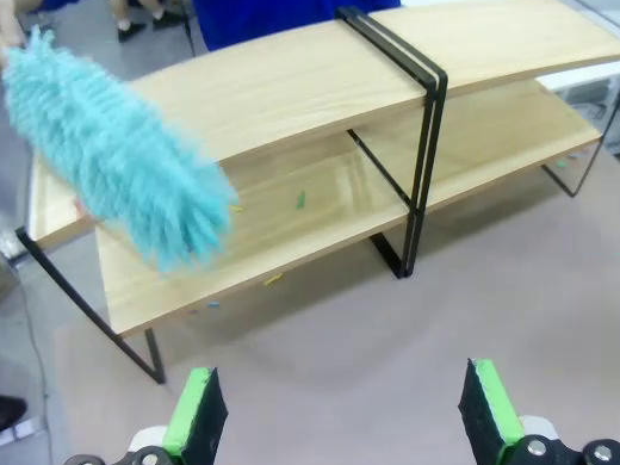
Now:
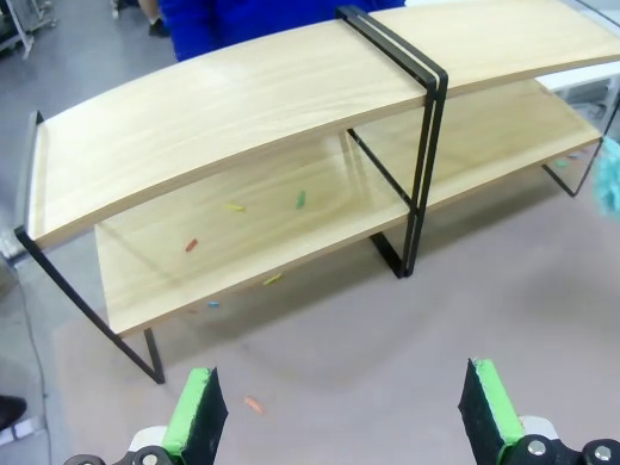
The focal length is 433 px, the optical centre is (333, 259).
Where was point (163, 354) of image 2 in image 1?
[164, 355]
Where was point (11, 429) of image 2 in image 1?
[11, 430]
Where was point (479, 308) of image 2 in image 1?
[479, 308]
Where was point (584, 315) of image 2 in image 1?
[584, 315]
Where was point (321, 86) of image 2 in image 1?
[321, 87]
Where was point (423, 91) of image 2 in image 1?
[423, 91]
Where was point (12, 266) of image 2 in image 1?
[13, 267]
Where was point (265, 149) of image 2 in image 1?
[265, 150]
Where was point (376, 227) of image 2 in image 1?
[376, 227]
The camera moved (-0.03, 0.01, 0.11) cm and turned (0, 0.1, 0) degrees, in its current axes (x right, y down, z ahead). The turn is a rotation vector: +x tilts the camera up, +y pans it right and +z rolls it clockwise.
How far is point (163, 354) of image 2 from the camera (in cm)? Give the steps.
Match in image 1: (164, 355)
Lens distortion: too large to triangulate
Estimated depth ≈ 61.5 cm
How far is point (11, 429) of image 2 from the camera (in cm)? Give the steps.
Match in image 1: (11, 430)
Lens distortion: too large to triangulate
Estimated depth ≈ 121.1 cm
